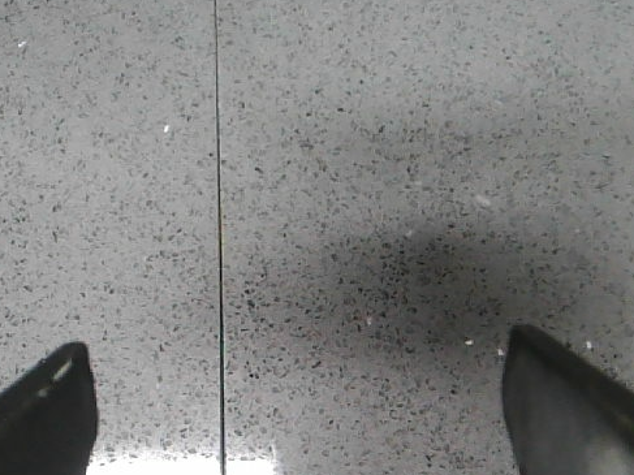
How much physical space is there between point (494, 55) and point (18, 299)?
0.26 meters

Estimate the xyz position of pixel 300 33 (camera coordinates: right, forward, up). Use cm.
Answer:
(-0.8, 31.8, 10.3)

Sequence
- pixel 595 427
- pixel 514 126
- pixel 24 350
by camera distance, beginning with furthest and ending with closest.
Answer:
pixel 514 126 > pixel 24 350 > pixel 595 427

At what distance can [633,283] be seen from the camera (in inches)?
11.89

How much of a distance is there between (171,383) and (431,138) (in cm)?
16.7

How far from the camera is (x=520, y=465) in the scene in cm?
11.5

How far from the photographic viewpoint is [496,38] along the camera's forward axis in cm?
32.0

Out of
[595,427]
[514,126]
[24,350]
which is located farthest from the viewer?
[514,126]

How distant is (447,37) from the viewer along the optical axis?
0.32 meters

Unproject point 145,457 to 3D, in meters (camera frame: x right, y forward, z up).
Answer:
(-0.075, 0.284, -0.096)

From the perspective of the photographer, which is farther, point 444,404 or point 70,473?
point 444,404

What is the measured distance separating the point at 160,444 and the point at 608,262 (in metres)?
0.22

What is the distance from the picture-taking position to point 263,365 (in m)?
0.29

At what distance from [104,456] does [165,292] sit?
0.245 feet

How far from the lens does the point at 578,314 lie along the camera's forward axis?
29.9 cm

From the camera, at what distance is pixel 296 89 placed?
0.31 m

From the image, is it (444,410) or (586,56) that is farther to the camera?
(586,56)

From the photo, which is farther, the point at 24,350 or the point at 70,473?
the point at 24,350

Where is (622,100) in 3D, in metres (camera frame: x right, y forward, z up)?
(0.148, 0.316, 0.067)

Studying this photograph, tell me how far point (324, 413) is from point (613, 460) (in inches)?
8.39

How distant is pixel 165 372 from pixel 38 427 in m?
0.20

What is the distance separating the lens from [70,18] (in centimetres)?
31.6

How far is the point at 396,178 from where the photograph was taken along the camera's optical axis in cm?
30.7
